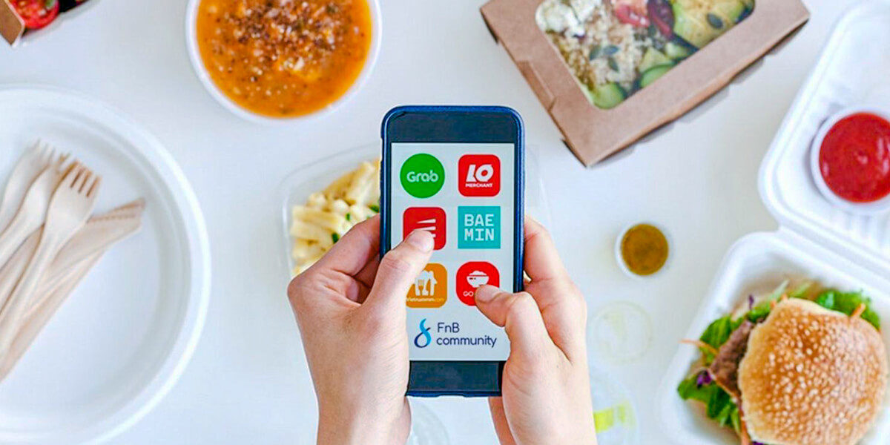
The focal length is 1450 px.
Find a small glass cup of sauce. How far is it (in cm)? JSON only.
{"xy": [642, 250], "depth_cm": 94.4}
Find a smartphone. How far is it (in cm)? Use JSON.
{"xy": [466, 231], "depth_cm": 76.5}
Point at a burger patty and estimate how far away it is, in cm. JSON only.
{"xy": [730, 360], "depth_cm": 93.9}
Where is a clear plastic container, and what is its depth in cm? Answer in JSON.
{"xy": [365, 153], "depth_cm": 92.5}
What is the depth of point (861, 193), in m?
0.932
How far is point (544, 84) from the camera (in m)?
0.895
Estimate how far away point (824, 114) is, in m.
0.943
